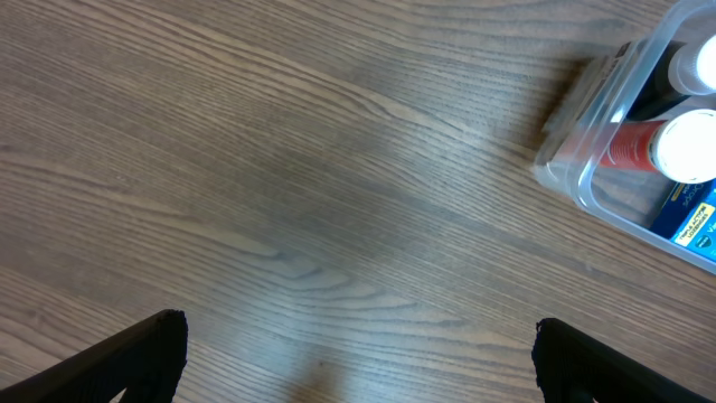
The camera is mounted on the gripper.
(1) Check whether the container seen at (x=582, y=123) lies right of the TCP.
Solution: Yes
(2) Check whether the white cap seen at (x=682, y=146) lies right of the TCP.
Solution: Yes
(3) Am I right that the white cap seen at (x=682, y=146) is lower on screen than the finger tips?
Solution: No
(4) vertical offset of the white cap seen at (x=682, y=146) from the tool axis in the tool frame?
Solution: 21 millimeters up
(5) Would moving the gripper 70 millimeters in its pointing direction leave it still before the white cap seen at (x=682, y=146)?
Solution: Yes
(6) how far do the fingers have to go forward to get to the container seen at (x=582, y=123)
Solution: 191 millimeters
